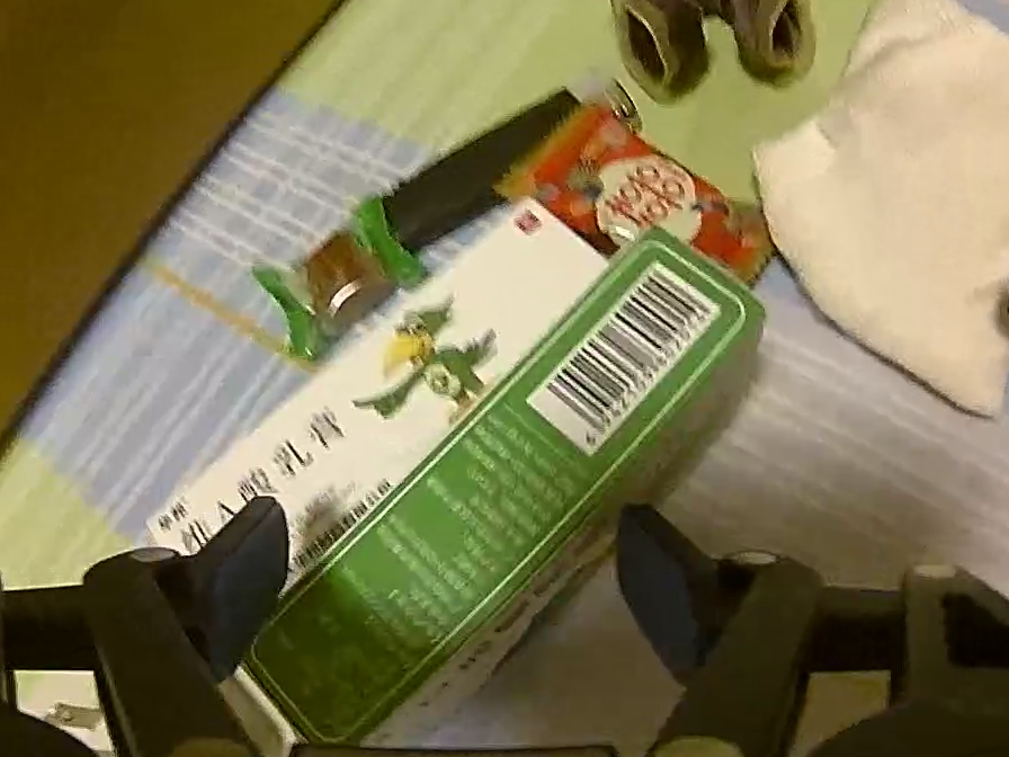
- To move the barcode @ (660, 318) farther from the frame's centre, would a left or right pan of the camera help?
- Left.
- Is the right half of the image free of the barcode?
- No.
